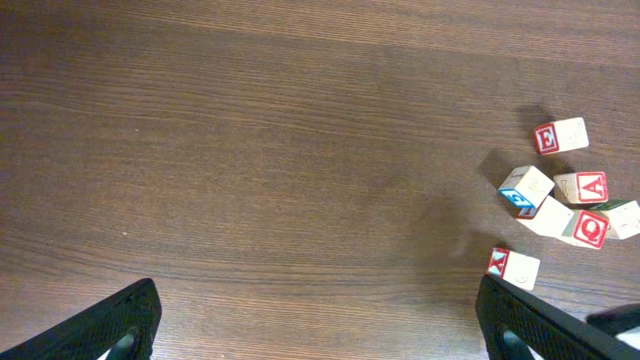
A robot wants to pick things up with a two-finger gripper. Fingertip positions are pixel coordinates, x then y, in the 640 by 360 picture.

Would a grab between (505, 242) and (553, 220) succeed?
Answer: No

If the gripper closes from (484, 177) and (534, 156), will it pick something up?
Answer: No

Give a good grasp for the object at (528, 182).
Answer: [[503, 216], [513, 153]]

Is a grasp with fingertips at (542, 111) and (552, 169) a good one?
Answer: Yes

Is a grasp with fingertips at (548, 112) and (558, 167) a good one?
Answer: Yes

